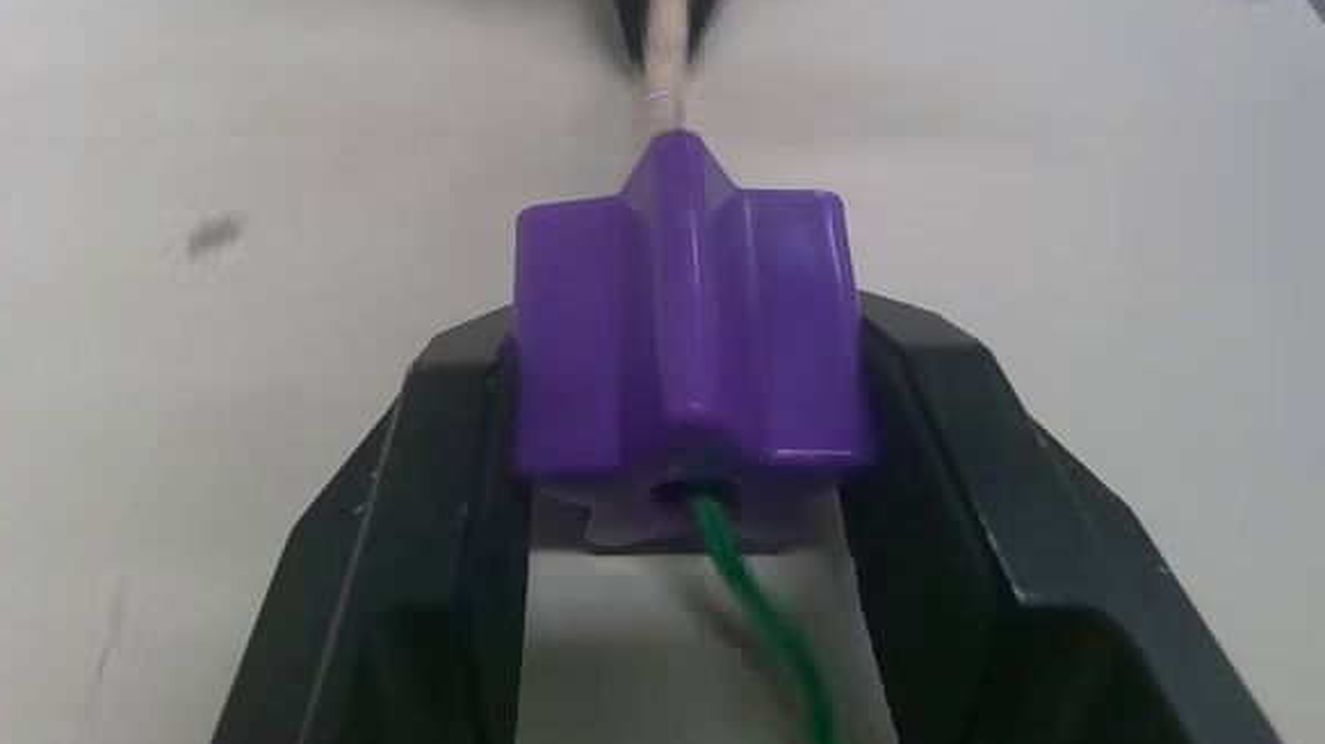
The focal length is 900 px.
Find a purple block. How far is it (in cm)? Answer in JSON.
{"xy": [683, 302], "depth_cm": 7.4}
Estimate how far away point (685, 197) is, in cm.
7.9
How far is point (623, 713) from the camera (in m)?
0.083
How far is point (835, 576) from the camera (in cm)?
9.0
